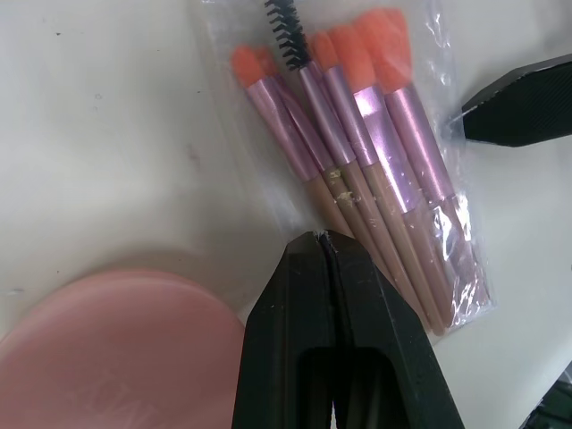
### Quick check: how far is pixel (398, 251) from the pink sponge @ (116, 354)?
approximately 8.0 cm

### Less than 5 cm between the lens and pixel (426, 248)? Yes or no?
no

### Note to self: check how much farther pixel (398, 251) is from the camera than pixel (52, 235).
approximately 3.2 cm

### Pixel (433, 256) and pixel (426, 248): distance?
approximately 0.4 cm

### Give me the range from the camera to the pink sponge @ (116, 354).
approximately 7.0 cm

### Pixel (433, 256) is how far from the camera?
approximately 11.0 cm

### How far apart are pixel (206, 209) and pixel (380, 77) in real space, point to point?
approximately 6.1 cm

